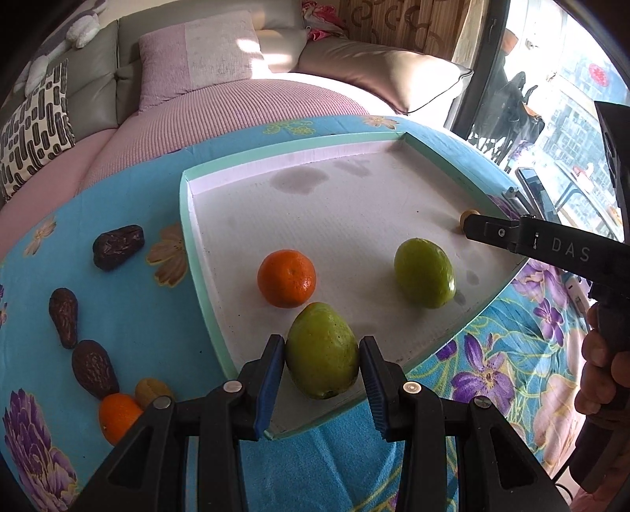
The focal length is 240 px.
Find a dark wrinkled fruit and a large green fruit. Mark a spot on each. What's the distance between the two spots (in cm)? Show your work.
Dark wrinkled fruit: pixel (112, 247), depth ~ 15.0 cm
Large green fruit: pixel (322, 349), depth ~ 10.4 cm
Offset in the image plane ~ 18.7 cm
Depth offset = 15.0 - 10.4 = 4.6 cm
Straight-line distance = sqrt(offset in the image plane**2 + depth offset**2) = sqrt(18.7**2 + 4.6**2) = 19.3 cm
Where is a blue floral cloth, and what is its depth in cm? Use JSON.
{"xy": [517, 354], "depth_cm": 14.7}
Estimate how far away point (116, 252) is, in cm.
15.1
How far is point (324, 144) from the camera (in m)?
0.24
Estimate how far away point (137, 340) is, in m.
0.13
